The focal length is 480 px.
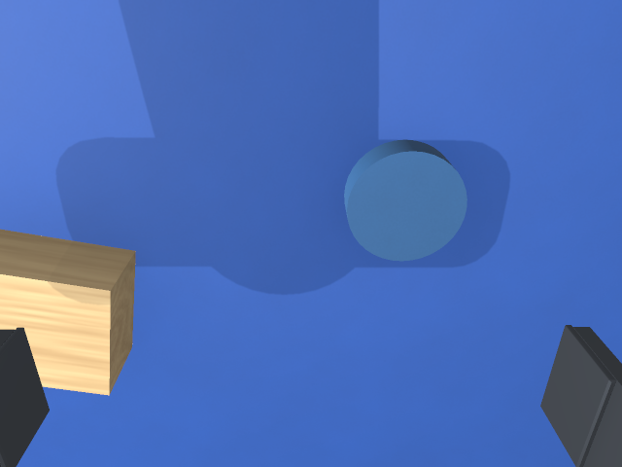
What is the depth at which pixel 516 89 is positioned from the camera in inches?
6.59

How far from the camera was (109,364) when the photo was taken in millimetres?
184

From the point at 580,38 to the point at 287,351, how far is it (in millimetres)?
166

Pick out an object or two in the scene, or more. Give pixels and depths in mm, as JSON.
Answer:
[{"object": "cap", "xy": [404, 200], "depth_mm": 171}, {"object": "block", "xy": [18, 290], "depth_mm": 169}]

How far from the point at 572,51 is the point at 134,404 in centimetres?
23.6

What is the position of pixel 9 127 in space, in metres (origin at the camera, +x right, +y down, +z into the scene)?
(-0.107, -0.037, 0.171)

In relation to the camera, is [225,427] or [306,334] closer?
[306,334]

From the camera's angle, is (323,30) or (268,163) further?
(268,163)

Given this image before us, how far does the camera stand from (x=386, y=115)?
0.171 m

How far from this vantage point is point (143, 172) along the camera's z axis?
0.589ft

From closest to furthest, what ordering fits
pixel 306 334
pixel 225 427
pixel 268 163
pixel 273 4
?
1. pixel 273 4
2. pixel 268 163
3. pixel 306 334
4. pixel 225 427

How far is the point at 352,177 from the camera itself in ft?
0.573

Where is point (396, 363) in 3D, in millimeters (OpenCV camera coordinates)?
(39, 60, 223)

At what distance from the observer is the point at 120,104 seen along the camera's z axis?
168mm

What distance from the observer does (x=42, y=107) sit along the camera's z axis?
16.8 centimetres

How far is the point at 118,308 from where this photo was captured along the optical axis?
183 mm

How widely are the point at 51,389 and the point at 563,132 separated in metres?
0.247

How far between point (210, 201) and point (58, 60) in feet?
0.226
